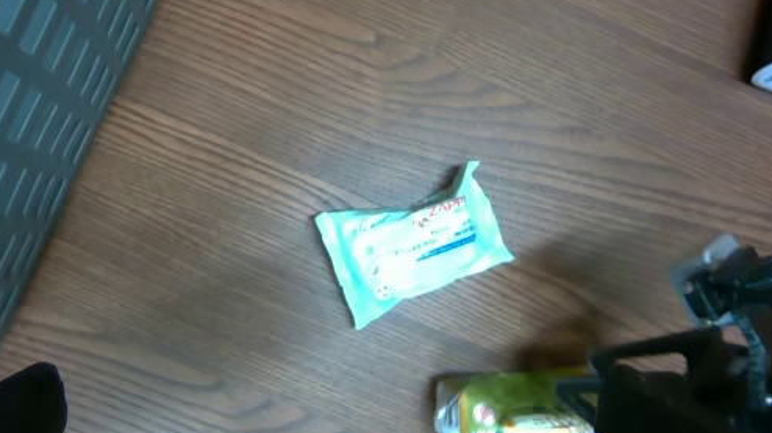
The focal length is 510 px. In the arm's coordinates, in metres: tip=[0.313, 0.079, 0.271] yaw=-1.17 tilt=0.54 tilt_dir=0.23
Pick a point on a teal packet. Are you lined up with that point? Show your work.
Teal packet: pixel (402, 252)
Spot straight below the gripper: (281, 289)
Gap right in the image ≈ 0.082 m
Gap up in the image ≈ 0.028 m
Image right, in the arm's axes = (cos(yaw), sin(yaw)) = (cos(-1.17), sin(-1.17)) = (0.390, -0.921)
Image up, in the arm's axes = (-sin(yaw), cos(yaw)) = (0.921, 0.390)
Move = gap right * image right + gap up * image up = 0.082 * (0.390, -0.921) + 0.028 * (0.921, 0.390) = (0.058, -0.065) m
Target = tip + move = (0.313, 0.079) + (0.058, -0.065) = (0.371, 0.014) m
Length of the move = sqrt(0.058^2 + (-0.065)^2) = 0.087 m
Lined up (within 0.02 m)? 0.087 >= 0.02, so no
